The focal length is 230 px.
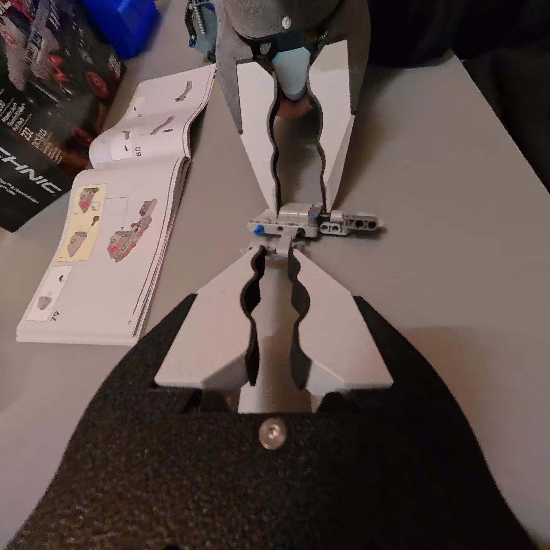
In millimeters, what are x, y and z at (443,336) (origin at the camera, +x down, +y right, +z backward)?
(37, 100, -137)

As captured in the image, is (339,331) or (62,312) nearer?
(339,331)

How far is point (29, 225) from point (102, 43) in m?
0.297

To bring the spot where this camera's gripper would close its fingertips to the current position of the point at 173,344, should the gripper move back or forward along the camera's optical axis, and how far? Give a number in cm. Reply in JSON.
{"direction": "back", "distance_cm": 7.8}

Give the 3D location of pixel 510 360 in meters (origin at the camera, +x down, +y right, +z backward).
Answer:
(0.047, 0.128, -0.126)

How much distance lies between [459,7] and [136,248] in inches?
14.53

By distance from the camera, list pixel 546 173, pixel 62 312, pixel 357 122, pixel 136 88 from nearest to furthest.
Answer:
pixel 546 173 < pixel 62 312 < pixel 357 122 < pixel 136 88

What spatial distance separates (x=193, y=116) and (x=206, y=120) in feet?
0.059

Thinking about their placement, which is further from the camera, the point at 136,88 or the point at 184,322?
the point at 136,88

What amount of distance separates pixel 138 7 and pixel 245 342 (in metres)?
0.624

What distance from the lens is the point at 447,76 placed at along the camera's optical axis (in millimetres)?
224

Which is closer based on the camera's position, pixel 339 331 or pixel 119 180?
pixel 339 331

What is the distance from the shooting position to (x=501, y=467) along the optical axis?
11.0 centimetres

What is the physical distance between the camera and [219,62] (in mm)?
154

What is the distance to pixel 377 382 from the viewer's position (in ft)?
0.211

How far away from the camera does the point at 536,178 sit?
0.538 ft

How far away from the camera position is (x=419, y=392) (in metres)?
0.062

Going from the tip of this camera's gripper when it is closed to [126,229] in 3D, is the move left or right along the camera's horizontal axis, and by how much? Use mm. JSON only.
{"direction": "left", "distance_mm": 144}

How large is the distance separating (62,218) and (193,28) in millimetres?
294

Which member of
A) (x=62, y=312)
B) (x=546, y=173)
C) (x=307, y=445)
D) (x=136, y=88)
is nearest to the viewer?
(x=307, y=445)

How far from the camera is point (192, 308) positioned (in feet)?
0.292

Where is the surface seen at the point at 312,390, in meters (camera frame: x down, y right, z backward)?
(0.037, 0.012, -0.074)

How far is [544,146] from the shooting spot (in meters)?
0.167

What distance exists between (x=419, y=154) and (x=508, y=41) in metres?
0.142

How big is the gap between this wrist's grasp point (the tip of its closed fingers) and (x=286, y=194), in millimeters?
79

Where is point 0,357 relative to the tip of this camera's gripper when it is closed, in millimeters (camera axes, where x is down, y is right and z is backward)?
(85, -236, -46)

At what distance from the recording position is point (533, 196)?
16.0 centimetres
